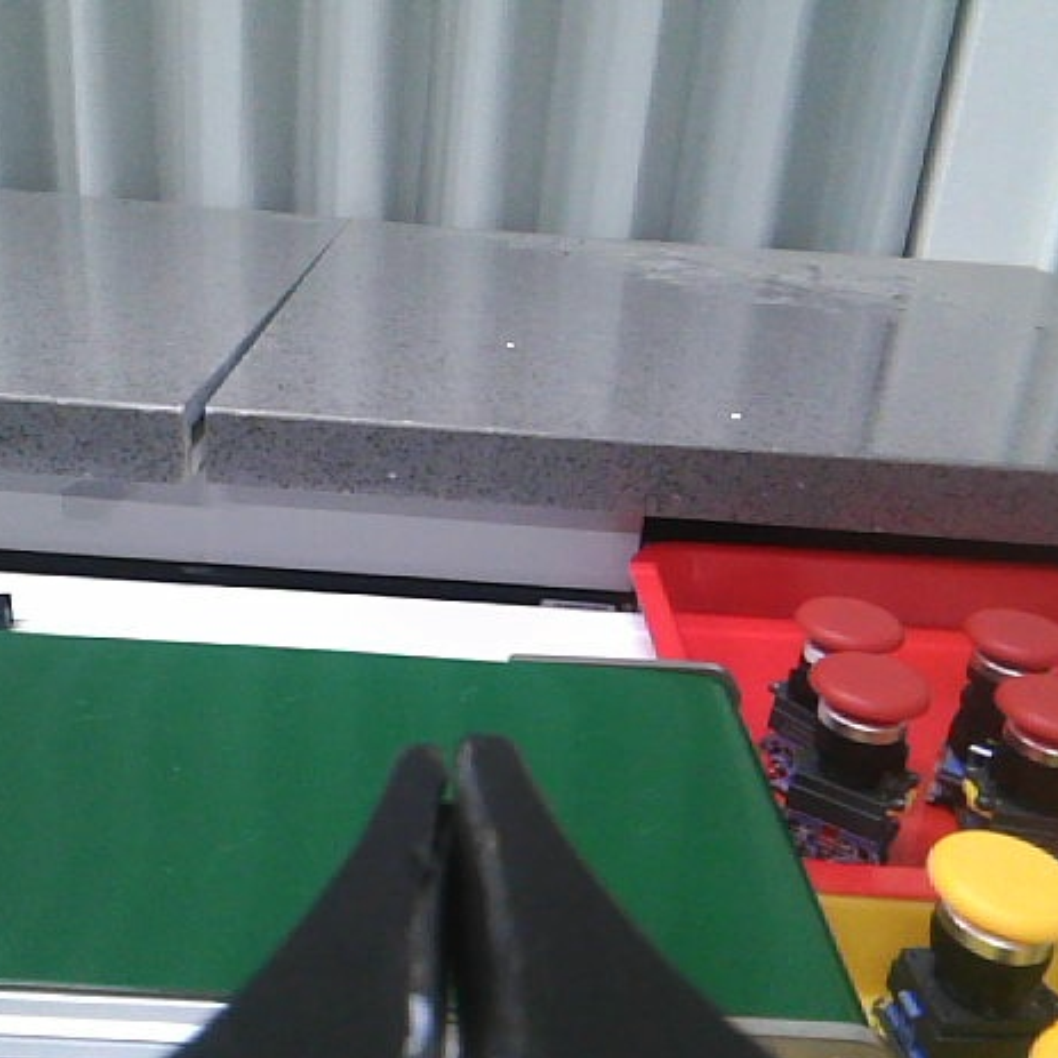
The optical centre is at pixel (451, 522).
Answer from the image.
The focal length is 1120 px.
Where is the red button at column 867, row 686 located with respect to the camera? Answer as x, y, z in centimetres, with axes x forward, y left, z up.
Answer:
(36.8, -13.5, -5.4)
